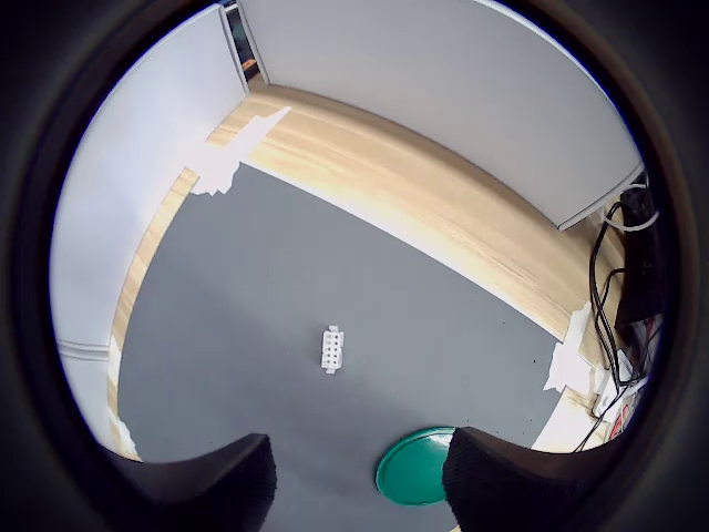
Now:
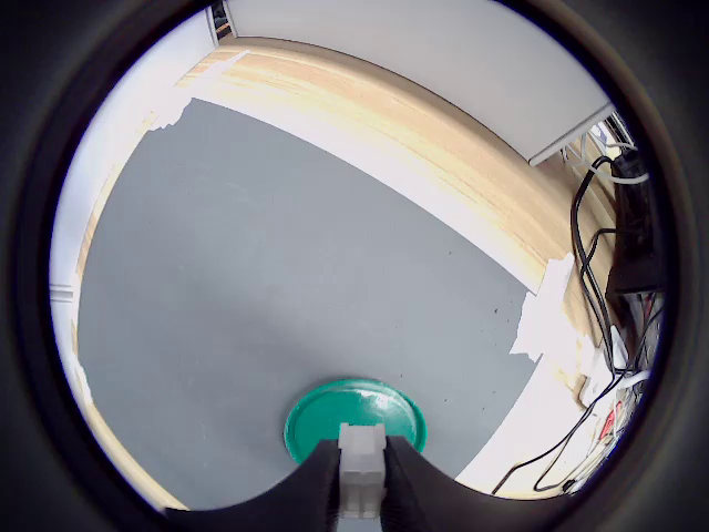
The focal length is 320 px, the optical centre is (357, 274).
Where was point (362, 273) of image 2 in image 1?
[437, 347]
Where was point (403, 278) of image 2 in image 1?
[468, 348]
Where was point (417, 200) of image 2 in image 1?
[476, 281]
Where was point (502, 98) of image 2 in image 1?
[541, 176]
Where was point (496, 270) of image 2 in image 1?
[534, 330]
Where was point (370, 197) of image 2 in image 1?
[440, 283]
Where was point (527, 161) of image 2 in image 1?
[557, 227]
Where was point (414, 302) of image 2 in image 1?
[476, 364]
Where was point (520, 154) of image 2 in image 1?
[551, 221]
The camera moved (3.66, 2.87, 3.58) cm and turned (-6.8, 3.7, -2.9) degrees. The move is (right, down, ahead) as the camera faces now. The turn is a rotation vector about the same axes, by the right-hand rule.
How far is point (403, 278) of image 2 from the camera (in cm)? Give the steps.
In image 1: (468, 348)
Lens distortion: too large to triangulate
Depth by eye: about 18.0 cm
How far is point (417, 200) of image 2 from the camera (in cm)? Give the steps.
In image 1: (476, 281)
Lens distortion: too large to triangulate
Depth by eye: about 18.5 cm
